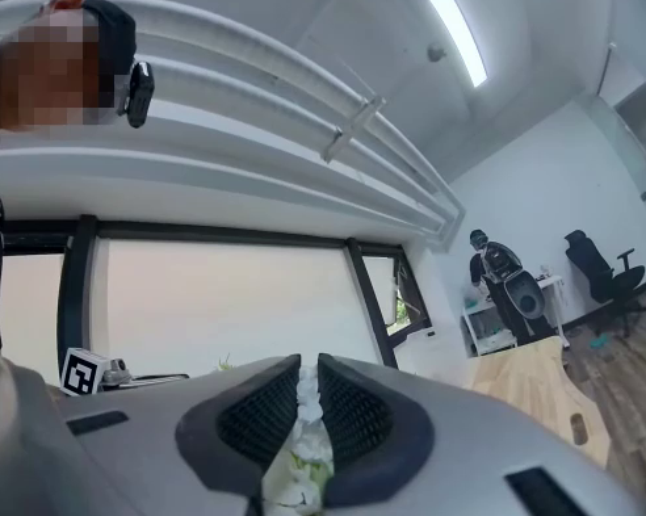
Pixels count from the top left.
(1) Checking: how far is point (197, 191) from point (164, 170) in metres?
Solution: 0.15 m
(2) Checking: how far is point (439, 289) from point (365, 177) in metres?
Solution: 1.32 m
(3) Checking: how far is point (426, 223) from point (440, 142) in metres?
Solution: 1.42 m
